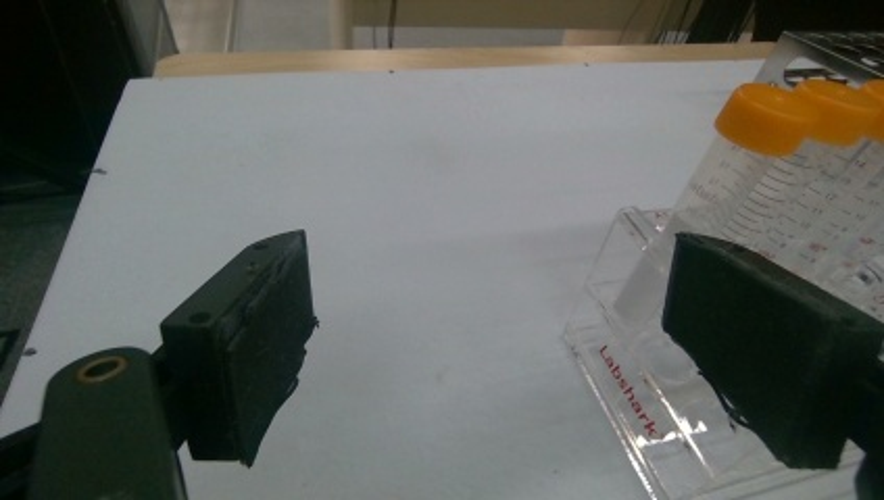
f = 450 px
breadth of the orange cap at (766, 119) (millimeters): 20
lens-to-orange cap at (766, 119) distance (millimeters): 113
